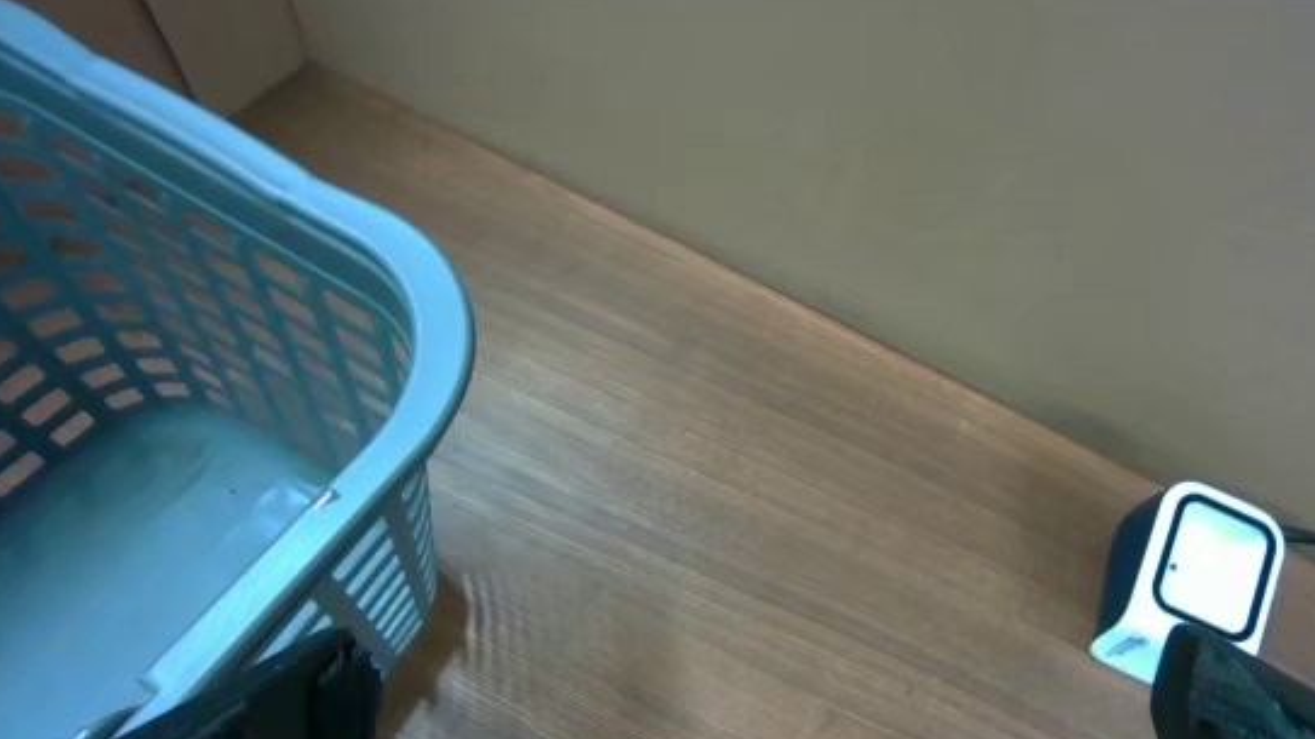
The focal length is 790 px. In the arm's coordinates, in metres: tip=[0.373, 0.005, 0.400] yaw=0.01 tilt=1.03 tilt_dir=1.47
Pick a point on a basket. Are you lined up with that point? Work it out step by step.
Basket: pixel (233, 318)
Going straight down, the gripper lands: below the picture
Gap right in the picture ~ -0.213 m
Gap up in the picture ~ 0.206 m
Picture right, in the arm's axes = (cos(yaw), sin(yaw)) = (cos(0.01), sin(0.01)) = (1.000, 0.010)
Picture up, in the arm's axes = (-sin(yaw), cos(yaw)) = (-0.010, 1.000)
Move = gap right * picture right + gap up * picture up = -0.213 * (1.000, 0.010) + 0.206 * (-0.010, 1.000) = (-0.215, 0.204) m
New position = tip + move = (0.373, 0.005) + (-0.215, 0.204) = (0.158, 0.209) m
Length of the move = sqrt((-0.215)**2 + 0.204**2) = 0.296 m
Lined up (within 0.02 m)? 0.296 >= 0.02, so no
